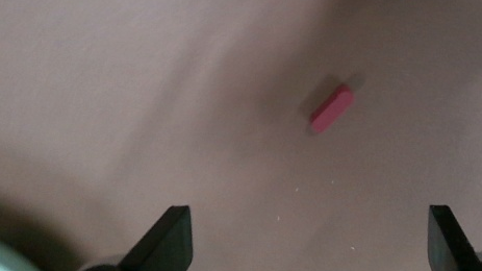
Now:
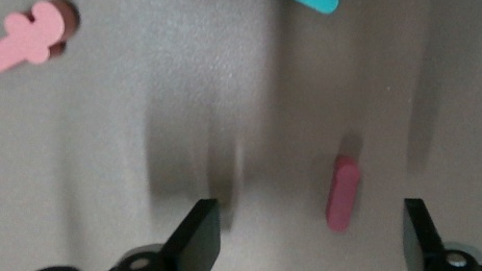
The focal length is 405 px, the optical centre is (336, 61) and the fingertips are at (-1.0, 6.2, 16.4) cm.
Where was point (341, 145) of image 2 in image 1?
[349, 78]
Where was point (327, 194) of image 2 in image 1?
[319, 104]
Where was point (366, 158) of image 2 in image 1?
[358, 95]
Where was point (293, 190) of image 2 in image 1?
[298, 88]
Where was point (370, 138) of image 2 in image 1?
[369, 83]
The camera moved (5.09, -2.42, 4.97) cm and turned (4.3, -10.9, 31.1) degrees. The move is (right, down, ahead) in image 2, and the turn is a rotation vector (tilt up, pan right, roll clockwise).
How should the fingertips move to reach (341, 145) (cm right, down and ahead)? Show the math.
In image 1: (349, 78)
Lens distortion: small
With the camera's turn undone = (349, 78) rotated by (-4.3, 10.9, -31.1) degrees = (439, 78)
Disparity in x = 439 - 341 = 98 px
Pixels from centre = 439 - 336 = 103 px
Depth = (focal length · move right - pixels from centre · move ahead) / disparity = (405 · 5.09 - 103 · 4.97) / 98 = (2061.45 - 511.91) / 98 = 1549.54 / 98 = 15.8 cm
Right of the camera = (x - centre x) · depth / focal length = (341 - 336) · 15.8 / 405 = 0.2 cm
Down from the camera = (y - centre y) · depth / focal length = (145 - 61) · 15.8 / 405 = 3.3 cm
From the fingertips = (right, down, depth) - fingertips = (0.2, 3.3, 15.8) - (-1.0, 6.2, 16.4) = (1.2, -2.9, -0.6) cm
Between the fingers? no
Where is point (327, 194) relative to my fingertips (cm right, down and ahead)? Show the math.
In image 1: (319, 104)
Lens distortion: small
With the camera's turn undone = (319, 104) rotated by (-4.3, 10.9, -31.1) degrees = (427, 116)
Disparity in x = 427 - 327 = 100 px
Pixels from centre = 427 - 336 = 91 px
Depth = (focal length · move right - pixels from centre · move ahead) / disparity = (405 · 5.09 - 91 · 4.97) / 100 = (2061.45 - 452.27) / 100 = 1609.18 / 100 = 16.1 cm
Right of the camera = (x - centre x) · depth / focal length = (327 - 336) · 16.1 / 405 = -0.4 cm
Down from the camera = (y - centre y) · depth / focal length = (194 - 61) · 16.1 / 405 = 5.3 cm
From the fingertips = (right, down, depth) - fingertips = (-0.4, 5.3, 16.1) - (-1.0, 6.2, 16.4) = (0.6, -0.9, -0.3) cm
Between the fingers? yes
